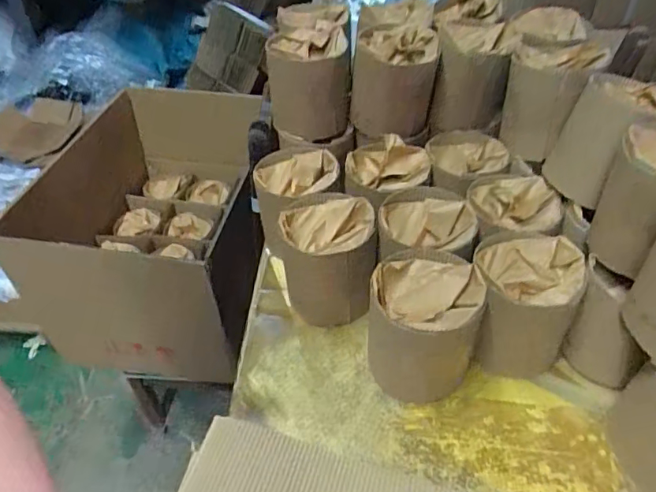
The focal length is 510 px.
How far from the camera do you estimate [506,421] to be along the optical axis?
49.8 cm

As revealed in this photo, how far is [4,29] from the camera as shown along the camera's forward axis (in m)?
2.146

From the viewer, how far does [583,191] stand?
0.548 metres

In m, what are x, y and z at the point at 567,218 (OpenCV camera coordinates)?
(0.264, -0.030, 0.563)

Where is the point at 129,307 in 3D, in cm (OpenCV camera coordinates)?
(-34.6, 10.8, 89.0)

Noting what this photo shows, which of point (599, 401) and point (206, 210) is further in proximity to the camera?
point (206, 210)

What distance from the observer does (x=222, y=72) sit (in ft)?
5.439

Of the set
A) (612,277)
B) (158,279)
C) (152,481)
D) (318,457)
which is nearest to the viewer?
(318,457)

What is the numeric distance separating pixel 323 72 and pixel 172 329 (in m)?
0.512

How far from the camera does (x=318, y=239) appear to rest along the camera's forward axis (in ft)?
1.865

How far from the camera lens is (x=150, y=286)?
2.735 ft

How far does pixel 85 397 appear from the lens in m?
1.440

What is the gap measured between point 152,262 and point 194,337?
0.185 meters

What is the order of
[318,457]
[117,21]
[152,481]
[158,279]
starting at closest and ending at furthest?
[318,457] < [158,279] < [152,481] < [117,21]

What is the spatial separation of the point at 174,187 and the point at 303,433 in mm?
897

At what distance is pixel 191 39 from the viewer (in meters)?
1.857

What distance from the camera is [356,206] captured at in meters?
0.572

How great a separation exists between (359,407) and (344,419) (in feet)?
0.067

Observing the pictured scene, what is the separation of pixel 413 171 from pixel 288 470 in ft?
1.222

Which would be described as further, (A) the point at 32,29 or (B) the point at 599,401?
(A) the point at 32,29

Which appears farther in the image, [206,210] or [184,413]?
[184,413]

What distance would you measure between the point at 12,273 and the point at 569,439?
0.879 m

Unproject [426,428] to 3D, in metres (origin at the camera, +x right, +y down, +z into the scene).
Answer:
(0.095, 0.177, 0.494)
